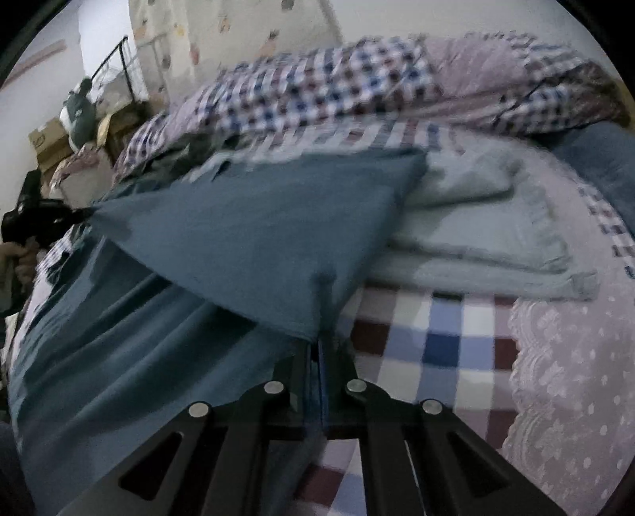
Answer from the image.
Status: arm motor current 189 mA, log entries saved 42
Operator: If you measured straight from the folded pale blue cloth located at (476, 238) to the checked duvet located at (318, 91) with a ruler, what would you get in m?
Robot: 0.504
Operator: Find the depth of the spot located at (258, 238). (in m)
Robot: 0.163
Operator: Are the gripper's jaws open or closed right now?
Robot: Closed, pinching the fabric
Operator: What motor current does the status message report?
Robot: 189 mA
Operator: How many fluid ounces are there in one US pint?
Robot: There are 16 US fluid ounces in one US pint.
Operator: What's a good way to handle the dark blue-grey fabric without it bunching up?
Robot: Pinch it near an edge or corner, lift it gently, and lay it down smoothly.
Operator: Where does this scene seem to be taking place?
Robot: On a bed with patterned bedding
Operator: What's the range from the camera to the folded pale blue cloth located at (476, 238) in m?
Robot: 0.165
